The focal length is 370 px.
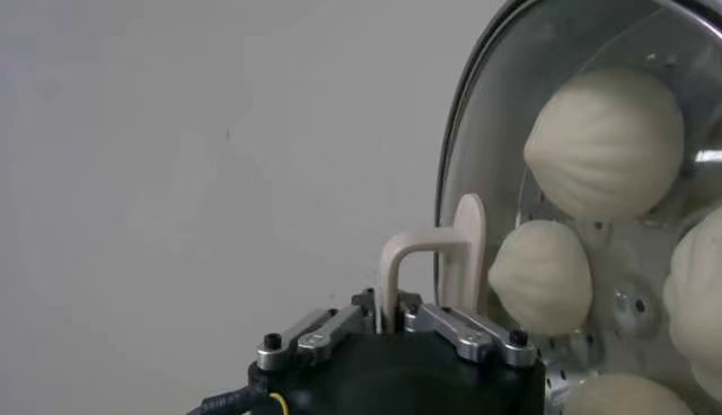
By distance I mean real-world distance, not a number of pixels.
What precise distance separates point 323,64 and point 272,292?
1.025ft

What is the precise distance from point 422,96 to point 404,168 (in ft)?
0.321

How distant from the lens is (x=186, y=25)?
47.4 cm

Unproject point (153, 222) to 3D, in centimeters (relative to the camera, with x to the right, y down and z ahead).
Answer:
(-28.2, 1.2, 50.4)

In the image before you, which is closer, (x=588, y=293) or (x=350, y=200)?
(x=588, y=293)

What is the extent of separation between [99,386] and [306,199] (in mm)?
400

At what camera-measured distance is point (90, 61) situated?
478 millimetres

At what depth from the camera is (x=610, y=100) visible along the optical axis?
15.3cm

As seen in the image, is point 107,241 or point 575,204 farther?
point 107,241

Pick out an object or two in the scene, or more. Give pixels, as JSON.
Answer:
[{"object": "lid handle", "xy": [433, 238]}]

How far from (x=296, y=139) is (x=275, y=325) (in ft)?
0.846

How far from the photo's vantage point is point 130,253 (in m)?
0.508

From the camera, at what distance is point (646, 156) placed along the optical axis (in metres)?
0.150

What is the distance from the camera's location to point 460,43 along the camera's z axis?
0.487m

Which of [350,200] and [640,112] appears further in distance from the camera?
[350,200]

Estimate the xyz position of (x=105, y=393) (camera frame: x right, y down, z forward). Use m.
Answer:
(-0.365, 0.256, 0.526)

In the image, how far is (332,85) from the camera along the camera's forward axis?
0.486m

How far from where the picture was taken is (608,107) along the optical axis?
0.502 ft
